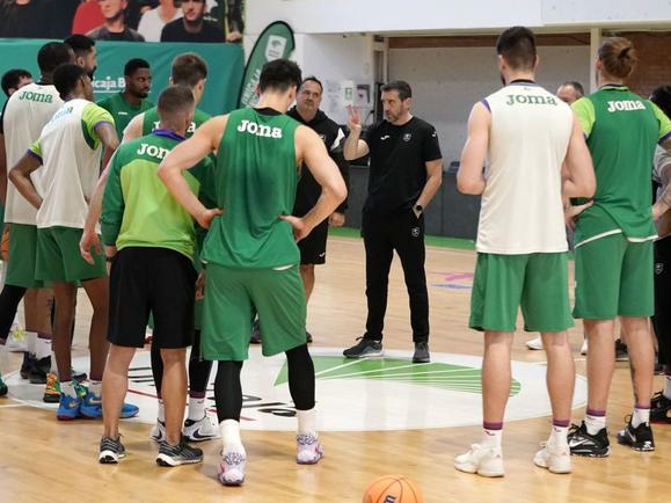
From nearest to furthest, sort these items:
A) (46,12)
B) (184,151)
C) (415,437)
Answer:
1. (184,151)
2. (415,437)
3. (46,12)

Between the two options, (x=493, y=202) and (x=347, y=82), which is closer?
(x=493, y=202)

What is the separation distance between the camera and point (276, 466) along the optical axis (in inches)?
492

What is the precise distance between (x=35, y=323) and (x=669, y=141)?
4.61 meters

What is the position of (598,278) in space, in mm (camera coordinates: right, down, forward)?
(1248, 129, 12871)

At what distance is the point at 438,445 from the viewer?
13464mm

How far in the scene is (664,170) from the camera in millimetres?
14631

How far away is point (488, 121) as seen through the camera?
12.0 m

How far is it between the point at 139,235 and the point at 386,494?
256 centimetres

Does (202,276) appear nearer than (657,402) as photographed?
Yes

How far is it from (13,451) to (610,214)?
3041 millimetres

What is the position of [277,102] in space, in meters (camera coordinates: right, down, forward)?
(-0.26, -0.66, 11.97)

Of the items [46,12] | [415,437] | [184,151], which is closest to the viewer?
[184,151]

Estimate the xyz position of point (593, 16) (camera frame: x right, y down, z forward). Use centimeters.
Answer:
(325, -295, 3408)

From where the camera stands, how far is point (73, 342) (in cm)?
1958

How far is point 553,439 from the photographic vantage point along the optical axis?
1240cm

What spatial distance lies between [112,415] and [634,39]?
2581cm

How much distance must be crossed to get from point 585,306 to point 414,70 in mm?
29576

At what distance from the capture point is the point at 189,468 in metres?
12.4

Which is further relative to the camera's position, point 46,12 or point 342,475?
point 46,12

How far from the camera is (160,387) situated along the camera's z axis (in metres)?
12.8

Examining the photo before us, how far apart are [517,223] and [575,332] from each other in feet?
29.6

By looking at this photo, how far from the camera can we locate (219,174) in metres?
11.9
